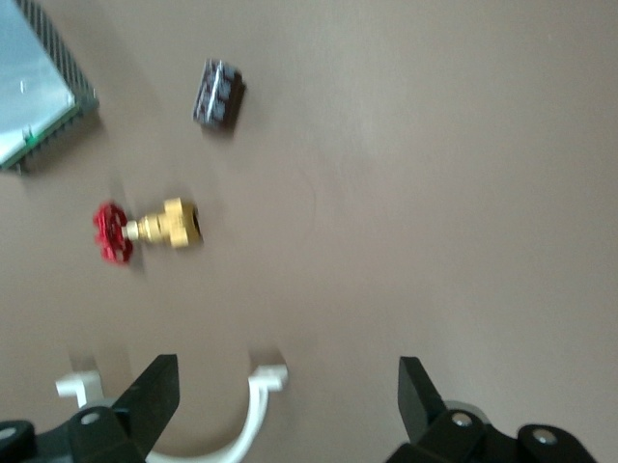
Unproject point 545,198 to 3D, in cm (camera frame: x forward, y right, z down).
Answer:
(28.1, 17.7, -2.8)

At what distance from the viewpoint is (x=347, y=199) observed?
302mm

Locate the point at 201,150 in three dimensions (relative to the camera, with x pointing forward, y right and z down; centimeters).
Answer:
(31.7, -9.4, -7.2)

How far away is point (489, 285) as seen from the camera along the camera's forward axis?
0.950 feet

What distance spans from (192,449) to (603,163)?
16.03 inches

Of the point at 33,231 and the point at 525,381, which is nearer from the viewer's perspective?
the point at 525,381

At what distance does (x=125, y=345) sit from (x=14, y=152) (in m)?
0.18

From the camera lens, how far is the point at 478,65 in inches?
11.18

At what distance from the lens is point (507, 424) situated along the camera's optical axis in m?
0.29

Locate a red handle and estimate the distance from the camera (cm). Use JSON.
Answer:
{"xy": [112, 232], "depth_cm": 29.5}

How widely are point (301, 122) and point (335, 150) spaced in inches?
1.44

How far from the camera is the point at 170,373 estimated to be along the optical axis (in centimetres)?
14.4

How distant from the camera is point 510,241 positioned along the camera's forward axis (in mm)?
286

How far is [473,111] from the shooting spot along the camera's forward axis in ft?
0.94

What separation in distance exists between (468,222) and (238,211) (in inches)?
7.29

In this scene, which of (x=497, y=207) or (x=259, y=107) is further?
(x=259, y=107)

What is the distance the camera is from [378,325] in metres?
0.30

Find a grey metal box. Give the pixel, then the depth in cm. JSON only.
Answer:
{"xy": [34, 92], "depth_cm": 29.5}
